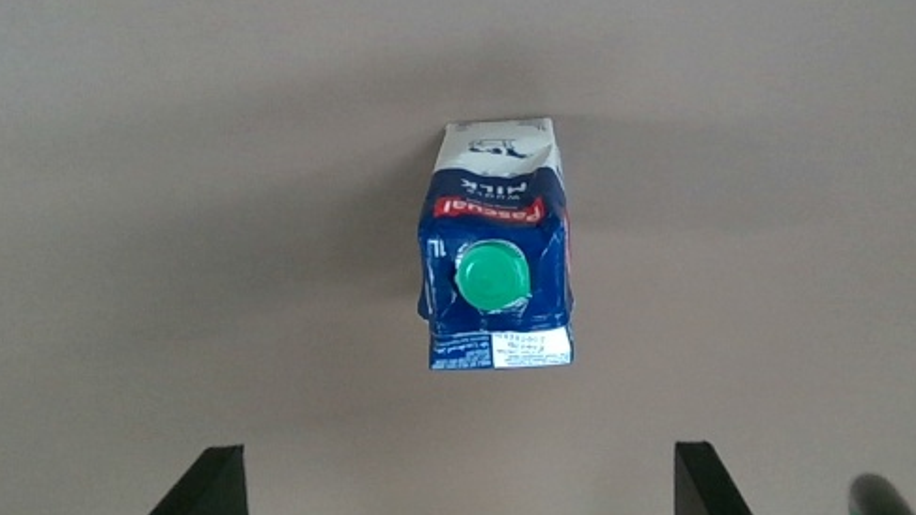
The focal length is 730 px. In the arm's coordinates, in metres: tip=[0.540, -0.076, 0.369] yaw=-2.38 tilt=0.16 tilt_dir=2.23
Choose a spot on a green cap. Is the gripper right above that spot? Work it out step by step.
Green cap: pixel (493, 271)
Where the gripper would land: (491, 174)
Offset right in the image ≈ 0.003 m
Offset up in the image ≈ -0.023 m
Image right, in the arm's axes = (cos(yaw), sin(yaw)) = (cos(-2.38), sin(-2.38)) = (-0.724, -0.690)
Image up, in the arm's axes = (-sin(yaw), cos(yaw)) = (0.690, -0.724)
Move = offset right × image right + offset up × image up = 0.003 × (-0.724, -0.690) + (-0.023) × (0.690, -0.724) = (-0.018, 0.015) m
Goal = tip + move = (0.540, -0.076) + (-0.018, 0.015) = (0.522, -0.061) m
Distance to move = √((-0.018)² + 0.015²) = 0.023 m
Lined up (within 0.02 m)? 0.023 ≥ 0.02, so no
